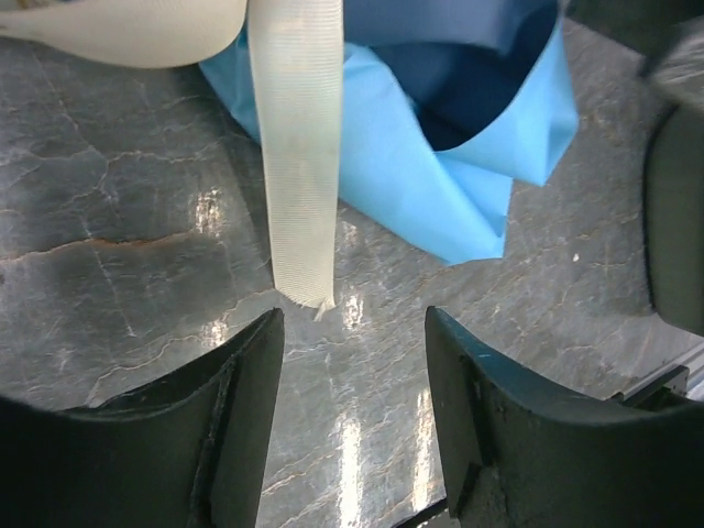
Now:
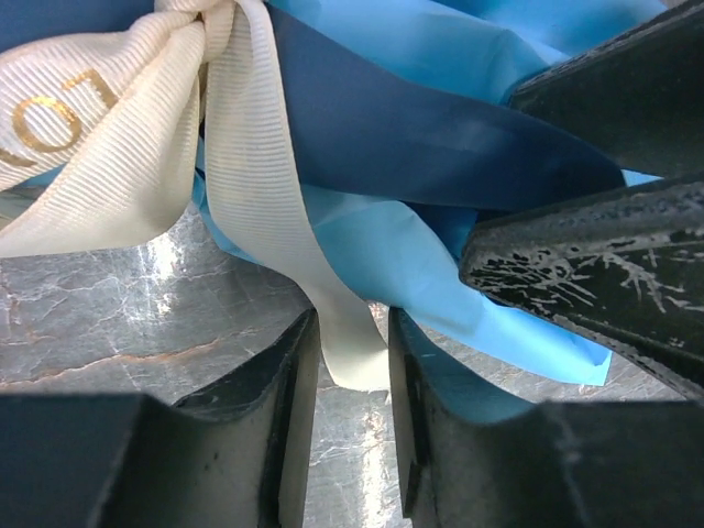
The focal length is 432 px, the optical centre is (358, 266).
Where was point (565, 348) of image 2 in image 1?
[482, 218]
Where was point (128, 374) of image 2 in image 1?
[99, 262]
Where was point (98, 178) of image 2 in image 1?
out of view
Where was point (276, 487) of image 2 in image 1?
on the gripper
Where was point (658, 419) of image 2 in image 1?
on the gripper
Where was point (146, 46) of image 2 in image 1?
out of view
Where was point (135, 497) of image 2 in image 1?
on the gripper
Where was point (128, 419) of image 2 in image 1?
on the gripper
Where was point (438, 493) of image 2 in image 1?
on the gripper
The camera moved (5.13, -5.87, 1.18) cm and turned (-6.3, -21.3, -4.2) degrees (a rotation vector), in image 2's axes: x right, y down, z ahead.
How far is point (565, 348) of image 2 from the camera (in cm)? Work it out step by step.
Match in image 1: (482, 218)
Lens distortion: small
Corrected for the turn = (482, 218) rotated by (6.3, 21.3, 4.2) degrees = (699, 171)
Disparity in y = 171 - 348 = -177 px
Pixels from centre = 171 - 266 = -95 px
Depth = (focal length * move down - pixels from centre * move ahead) / disparity = (432 * (-5.87) - (-95) * 1.18) / (-177) = (-2535.84 - (-112.1)) / (-177) = -2423.74 / (-177) = 13.7 cm
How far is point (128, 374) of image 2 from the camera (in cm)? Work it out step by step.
Match in image 1: (99, 262)
Lens distortion: small
Corrected for the turn = (99, 262) rotated by (6.3, 21.3, 4.2) degrees = (286, 206)
Disparity in y = 206 - 374 = -168 px
Pixels from centre = 206 - 266 = -60 px
Depth = (focal length * move down - pixels from centre * move ahead) / disparity = (432 * (-5.87) - (-60) * 1.18) / (-168) = (-2535.84 - (-70.8)) / (-168) = -2465.04 / (-168) = 14.7 cm
